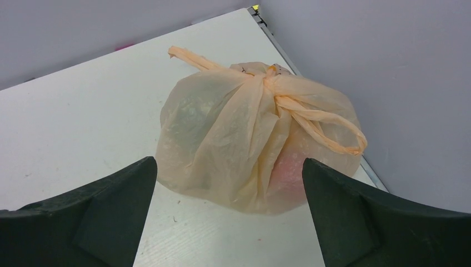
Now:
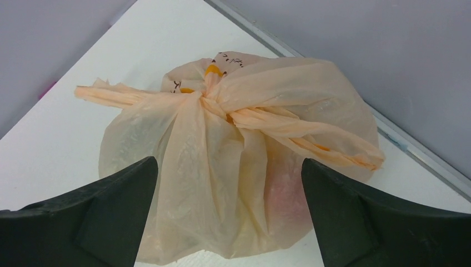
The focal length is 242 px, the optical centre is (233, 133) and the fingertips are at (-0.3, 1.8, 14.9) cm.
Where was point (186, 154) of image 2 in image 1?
[244, 105]
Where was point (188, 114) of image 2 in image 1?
[253, 84]
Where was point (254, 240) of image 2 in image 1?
[253, 196]
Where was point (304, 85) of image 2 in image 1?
[328, 97]
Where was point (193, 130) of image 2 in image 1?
[254, 93]
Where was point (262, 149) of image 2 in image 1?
[288, 127]
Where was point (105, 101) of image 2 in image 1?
[191, 61]
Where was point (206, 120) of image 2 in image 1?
[263, 91]
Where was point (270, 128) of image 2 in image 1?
[300, 111]
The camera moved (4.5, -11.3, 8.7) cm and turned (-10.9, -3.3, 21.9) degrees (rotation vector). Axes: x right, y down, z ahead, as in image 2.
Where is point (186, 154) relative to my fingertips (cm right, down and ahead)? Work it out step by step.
In image 1: (244, 105)
Lens distortion: small
With the camera's turn undone = (244, 105) rotated by (10.9, 3.3, -21.9) degrees = (238, 53)
Parallax in y = 53 − 154 = -101 px
Pixels from centre = 53 − 133 = -80 px
Depth = (focal length × move down − pixels from centre × move ahead) ÷ parallax = (242 × (-11.3) − (-80) × 8.7) ÷ (-101) = (-2734.6 − (-696)) ÷ (-101) = -2038.6 ÷ (-101) = 20.2 cm
Right of the camera = (x − centre x) × depth ÷ focal length = (186 − 233) × 20.2 ÷ 242 = -3.9 cm
Down from the camera = (y − centre y) × depth ÷ focal length = (154 − 133) × 20.2 ÷ 242 = 1.8 cm
From the fingertips = (right, down, depth) − fingertips = (-3.9, 1.8, 20.2) − (-0.3, 1.8, 14.9) = (-3.6, 0.0, 5.3) cm
Between the fingers? no
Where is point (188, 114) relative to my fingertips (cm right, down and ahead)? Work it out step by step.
In image 1: (253, 84)
Lens distortion: small
With the camera's turn undone = (253, 84) rotated by (10.9, 3.3, -21.9) degrees = (238, 27)
Parallax in y = 27 − 114 = -87 px
Pixels from centre = 27 − 133 = -106 px
Depth = (focal length × move down − pixels from centre × move ahead) ÷ parallax = (242 × (-11.3) − (-106) × 8.7) ÷ (-87) = (-2734.6 − (-922.2)) ÷ (-87) = -1812.4 ÷ (-87) = 20.8 cm
Right of the camera = (x − centre x) × depth ÷ focal length = (188 − 233) × 20.8 ÷ 242 = -3.9 cm
Down from the camera = (y − centre y) × depth ÷ focal length = (114 − 133) × 20.8 ÷ 242 = -1.6 cm
From the fingertips = (right, down, depth) − fingertips = (-3.9, -1.6, 20.8) − (-0.3, 1.8, 14.9) = (-3.6, -3.4, 5.9) cm
Between the fingers? no
